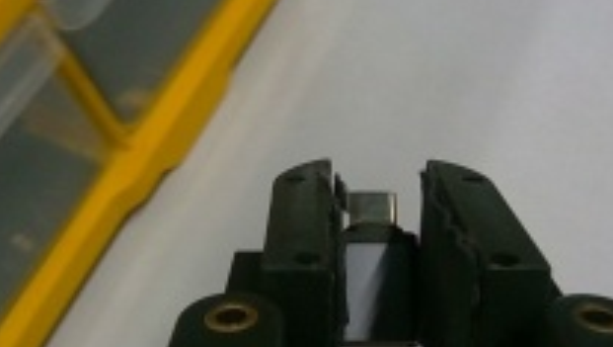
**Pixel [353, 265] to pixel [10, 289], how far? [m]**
0.190

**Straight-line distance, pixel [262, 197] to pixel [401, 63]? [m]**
0.094

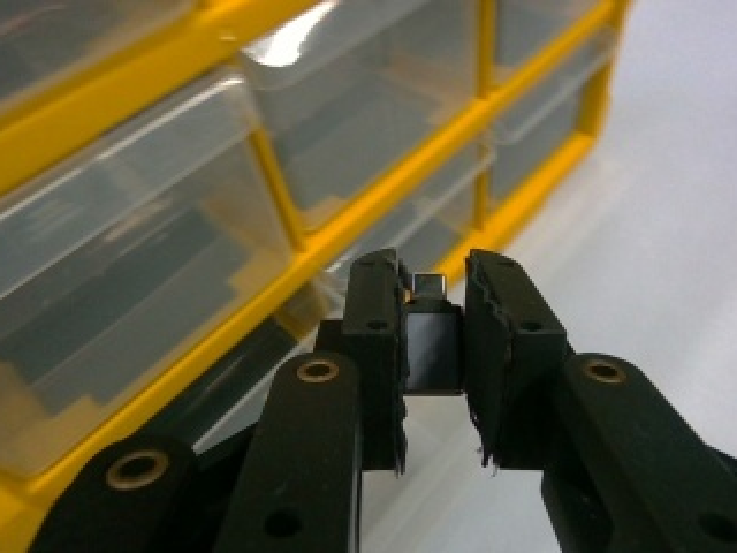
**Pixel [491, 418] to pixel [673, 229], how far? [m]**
0.311

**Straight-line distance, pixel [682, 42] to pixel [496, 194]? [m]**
0.302

